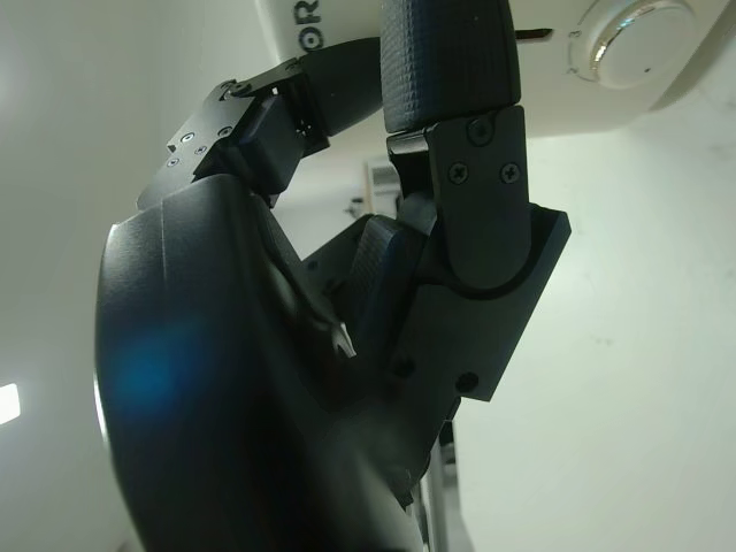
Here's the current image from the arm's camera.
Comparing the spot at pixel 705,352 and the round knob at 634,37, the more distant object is the spot at pixel 705,352.
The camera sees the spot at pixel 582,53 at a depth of 117 millimetres.
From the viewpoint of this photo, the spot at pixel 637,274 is 181 millimetres away.
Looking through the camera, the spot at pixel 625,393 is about 202 millimetres away.
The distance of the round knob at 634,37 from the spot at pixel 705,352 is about 134 millimetres.
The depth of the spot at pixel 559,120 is 147 millimetres.
